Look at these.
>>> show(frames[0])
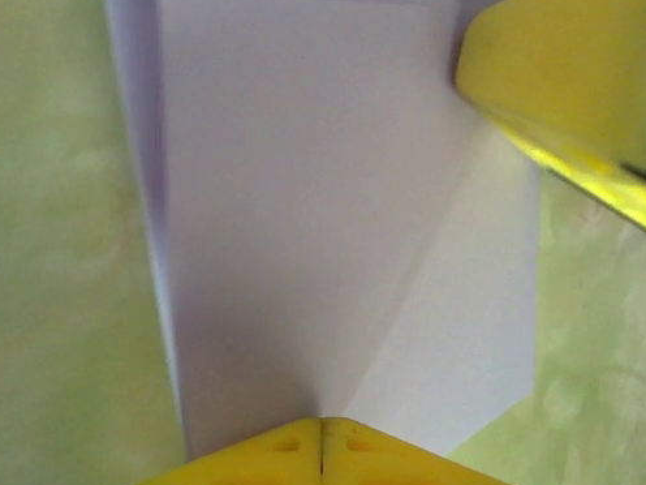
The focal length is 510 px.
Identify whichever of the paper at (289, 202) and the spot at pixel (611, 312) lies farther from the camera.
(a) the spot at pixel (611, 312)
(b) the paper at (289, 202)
(a) the spot at pixel (611, 312)
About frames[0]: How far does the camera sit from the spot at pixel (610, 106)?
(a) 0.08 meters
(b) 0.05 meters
(a) 0.08 meters
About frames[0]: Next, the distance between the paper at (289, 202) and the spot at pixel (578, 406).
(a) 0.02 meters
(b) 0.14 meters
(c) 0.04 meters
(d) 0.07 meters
(b) 0.14 meters
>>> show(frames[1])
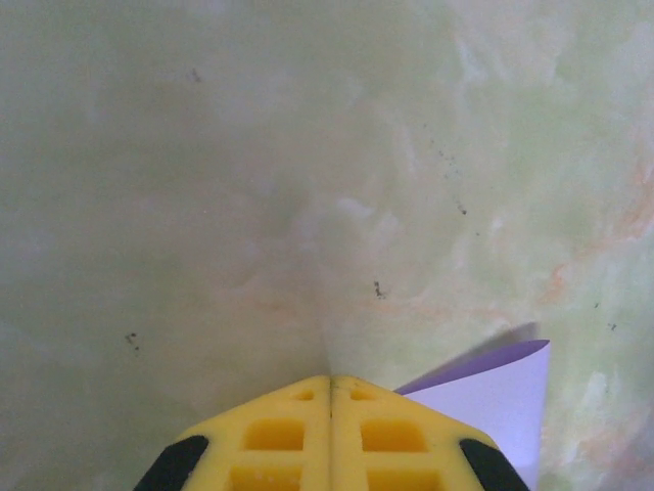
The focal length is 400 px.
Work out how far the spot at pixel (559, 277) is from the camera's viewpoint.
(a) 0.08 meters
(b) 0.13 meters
(b) 0.13 meters
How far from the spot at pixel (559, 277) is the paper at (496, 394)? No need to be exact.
0.04 meters
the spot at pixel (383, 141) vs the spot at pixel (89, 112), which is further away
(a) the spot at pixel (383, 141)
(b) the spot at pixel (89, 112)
(a) the spot at pixel (383, 141)
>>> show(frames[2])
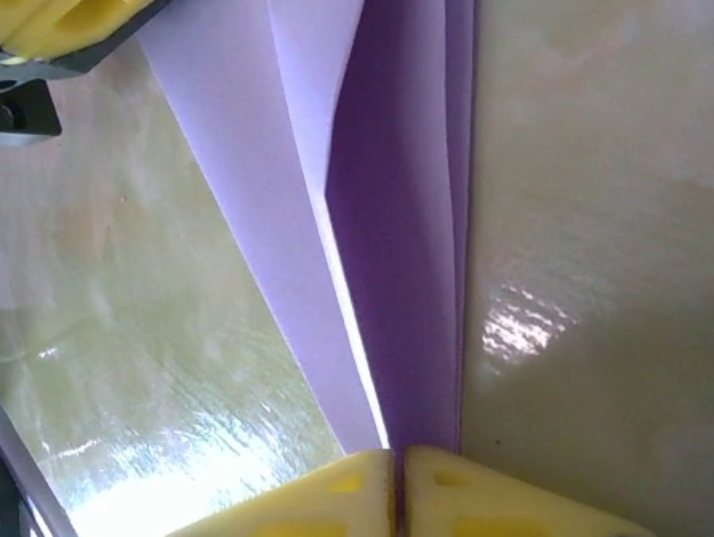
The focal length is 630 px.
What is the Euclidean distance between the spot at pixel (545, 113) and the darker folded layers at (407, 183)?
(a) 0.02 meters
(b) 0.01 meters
(a) 0.02 meters
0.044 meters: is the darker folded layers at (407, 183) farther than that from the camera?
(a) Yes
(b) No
(a) Yes
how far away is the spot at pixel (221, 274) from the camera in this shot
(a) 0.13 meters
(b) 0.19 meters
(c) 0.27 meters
(a) 0.13 meters
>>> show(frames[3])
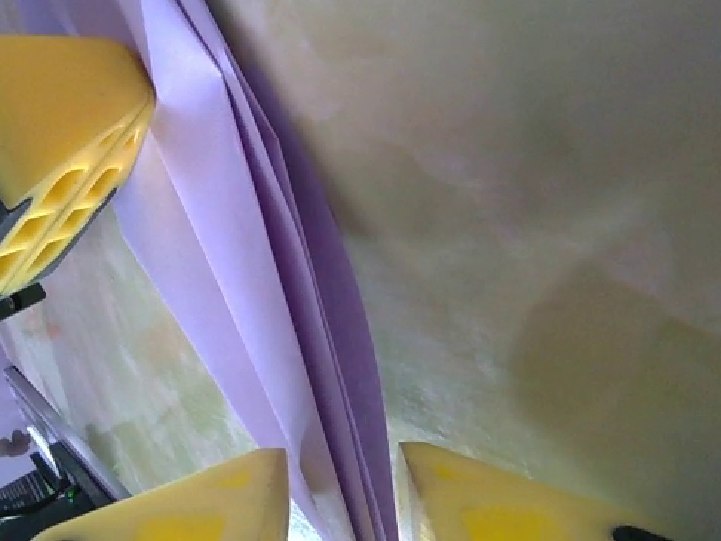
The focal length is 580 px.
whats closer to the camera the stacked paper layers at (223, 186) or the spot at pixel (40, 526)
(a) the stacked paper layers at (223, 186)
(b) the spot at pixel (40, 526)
(a) the stacked paper layers at (223, 186)
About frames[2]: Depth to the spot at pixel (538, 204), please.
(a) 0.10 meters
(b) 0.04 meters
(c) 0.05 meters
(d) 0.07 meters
(d) 0.07 meters
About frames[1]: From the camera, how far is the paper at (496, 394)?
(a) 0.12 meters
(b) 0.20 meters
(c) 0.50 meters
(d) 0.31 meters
(a) 0.12 meters
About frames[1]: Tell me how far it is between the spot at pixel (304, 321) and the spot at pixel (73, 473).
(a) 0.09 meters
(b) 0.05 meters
(b) 0.05 meters
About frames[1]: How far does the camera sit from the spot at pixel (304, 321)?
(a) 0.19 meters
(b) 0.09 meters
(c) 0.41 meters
(b) 0.09 meters
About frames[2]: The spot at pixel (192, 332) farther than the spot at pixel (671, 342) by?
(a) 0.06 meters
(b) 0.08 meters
(b) 0.08 meters
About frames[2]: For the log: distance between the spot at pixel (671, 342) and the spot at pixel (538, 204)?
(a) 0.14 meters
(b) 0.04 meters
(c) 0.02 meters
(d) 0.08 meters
(c) 0.02 meters
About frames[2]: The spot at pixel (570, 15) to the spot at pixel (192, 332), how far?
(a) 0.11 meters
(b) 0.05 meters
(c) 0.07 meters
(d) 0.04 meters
(a) 0.11 meters
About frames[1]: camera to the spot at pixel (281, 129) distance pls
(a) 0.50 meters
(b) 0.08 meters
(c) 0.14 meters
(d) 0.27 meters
(b) 0.08 meters
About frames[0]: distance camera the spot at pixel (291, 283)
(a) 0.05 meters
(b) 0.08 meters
(b) 0.08 meters
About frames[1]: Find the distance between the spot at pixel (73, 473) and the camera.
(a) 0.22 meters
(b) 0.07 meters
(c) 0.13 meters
(b) 0.07 meters
